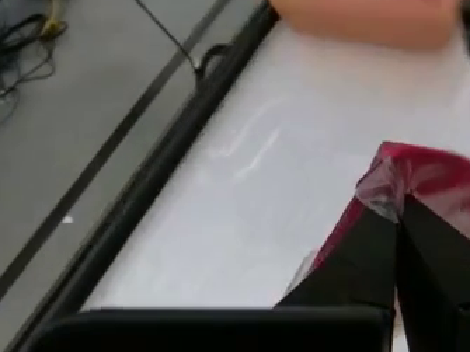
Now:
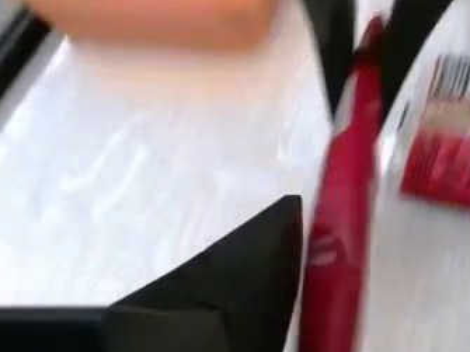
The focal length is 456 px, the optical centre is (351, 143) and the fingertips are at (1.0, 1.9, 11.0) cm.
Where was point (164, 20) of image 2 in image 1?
[374, 23]
